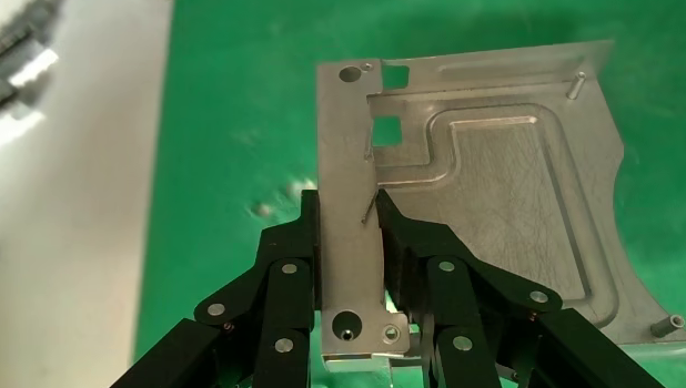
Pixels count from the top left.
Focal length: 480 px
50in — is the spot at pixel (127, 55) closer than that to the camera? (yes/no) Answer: yes
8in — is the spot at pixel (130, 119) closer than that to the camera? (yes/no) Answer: no
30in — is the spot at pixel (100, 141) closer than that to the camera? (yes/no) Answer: yes
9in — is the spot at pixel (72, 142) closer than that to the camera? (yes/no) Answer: no
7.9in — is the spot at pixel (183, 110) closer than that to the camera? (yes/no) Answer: no
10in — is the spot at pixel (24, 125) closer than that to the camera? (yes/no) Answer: no
